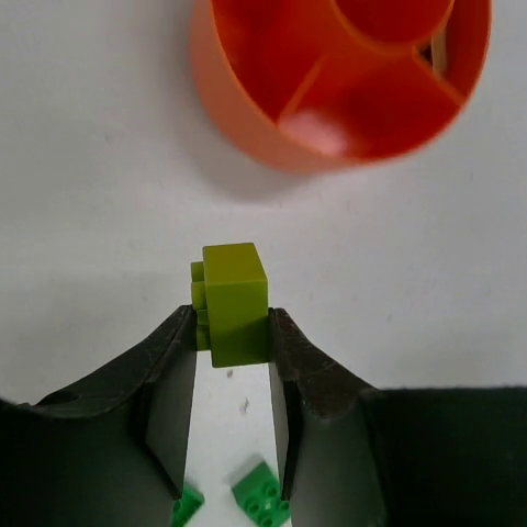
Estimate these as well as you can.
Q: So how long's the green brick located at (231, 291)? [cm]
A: 4.2
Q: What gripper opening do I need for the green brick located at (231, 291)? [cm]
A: 2.4
